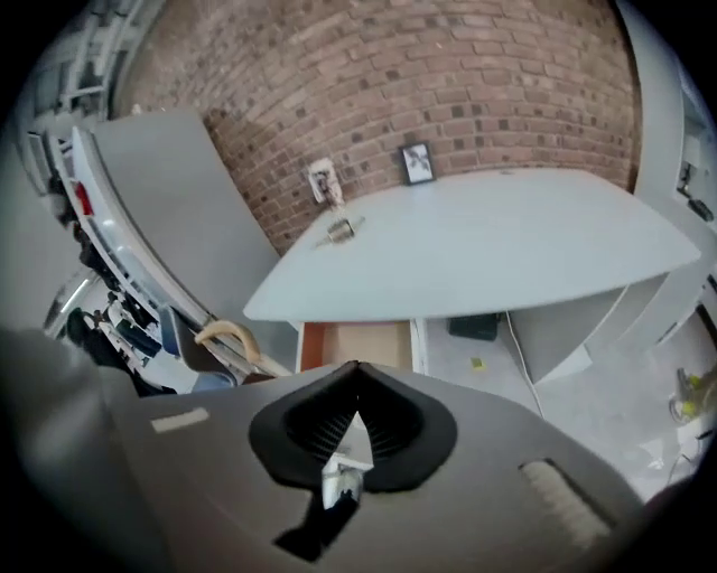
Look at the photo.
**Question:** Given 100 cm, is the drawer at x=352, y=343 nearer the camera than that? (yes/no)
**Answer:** yes

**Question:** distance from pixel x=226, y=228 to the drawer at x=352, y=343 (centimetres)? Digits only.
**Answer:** 68.5

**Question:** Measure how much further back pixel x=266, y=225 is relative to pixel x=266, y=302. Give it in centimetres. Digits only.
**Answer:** 53.1

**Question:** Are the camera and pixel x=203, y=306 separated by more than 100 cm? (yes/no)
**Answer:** no

